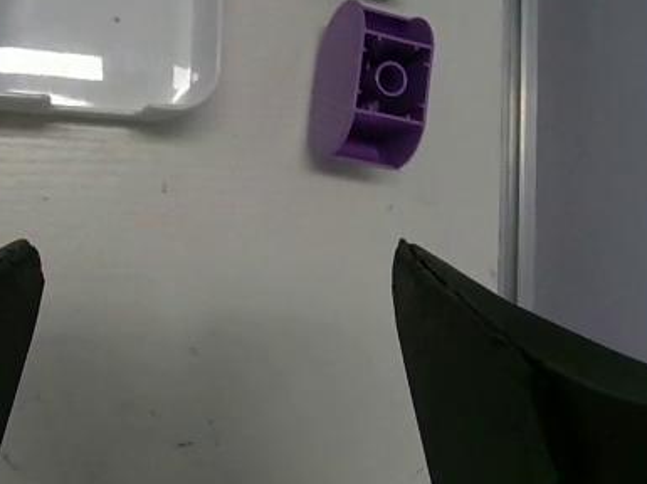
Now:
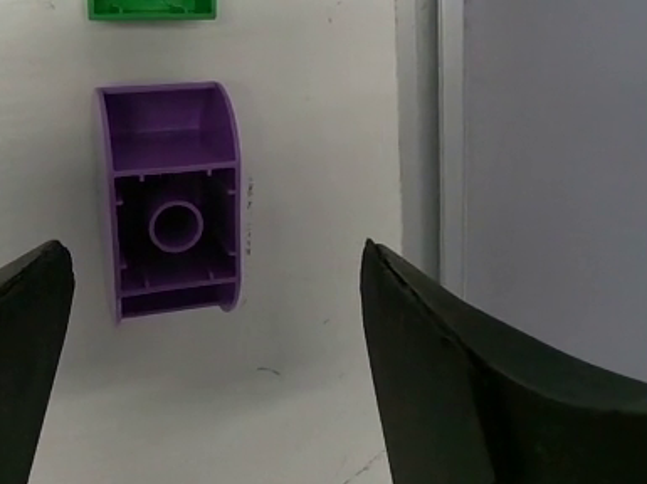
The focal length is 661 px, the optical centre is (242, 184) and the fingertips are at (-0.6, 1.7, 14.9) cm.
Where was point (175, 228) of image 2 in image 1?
[389, 82]
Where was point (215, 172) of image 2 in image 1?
[420, 49]
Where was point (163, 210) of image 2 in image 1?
[385, 66]
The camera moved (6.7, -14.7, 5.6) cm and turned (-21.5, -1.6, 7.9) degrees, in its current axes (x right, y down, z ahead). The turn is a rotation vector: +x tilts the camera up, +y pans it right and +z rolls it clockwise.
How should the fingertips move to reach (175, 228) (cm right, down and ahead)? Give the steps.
Same point in image 1: (389, 82)
Lens distortion: small
Without the rotation = (389, 82) rotated by (21.5, 1.6, -7.9) degrees = (396, -228)
Shift in y = -228 − 228 = -456 px
Pixels from centre = -228 − 184 = -412 px
Depth = (focal length × move down − pixels from centre × move ahead) ÷ shift = (661 × (-14.7) − (-412) × 5.6) ÷ (-456) = (-9716.7 − (-2307.2)) ÷ (-456) = -7409.5 ÷ (-456) = 16.2 cm
Right of the camera = (x − centre x) × depth ÷ focal length = (175 − 242) × 16.2 ÷ 661 = -1.6 cm
Down from the camera = (y − centre y) × depth ÷ focal length = (228 − 184) × 16.2 ÷ 661 = 1.1 cm
From the fingertips = (right, down, depth) − fingertips = (-1.6, 1.1, 16.2) − (-0.6, 1.7, 14.9) = (-1.0, -0.6, 1.3) cm
Would the fingertips close on that exact spot? maybe
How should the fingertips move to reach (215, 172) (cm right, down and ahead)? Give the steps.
Same point in image 1: (420, 49)
Lens distortion: small
Without the rotation = (420, 49) rotated by (21.5, 1.6, -7.9) degrees = (430, -279)
Shift in y = -279 − 172 = -451 px
Pixels from centre = -279 − 184 = -463 px
Depth = (focal length × move down − pixels from centre × move ahead) ÷ shift = (661 × (-14.7) − (-463) × 5.6) ÷ (-451) = (-9716.7 − (-2592.8)) ÷ (-451) = -7123.9 ÷ (-451) = 15.8 cm
Right of the camera = (x − centre x) × depth ÷ focal length = (215 − 242) × 15.8 ÷ 661 = -0.6 cm
Down from the camera = (y − centre y) × depth ÷ focal length = (172 − 184) × 15.8 ÷ 661 = -0.3 cm
From the fingertips = (right, down, depth) − fingertips = (-0.6, -0.3, 15.8) − (-0.6, 1.7, 14.9) = (0.0, -2.0, 0.9) cm
Would the fingertips close on that exact spot? no
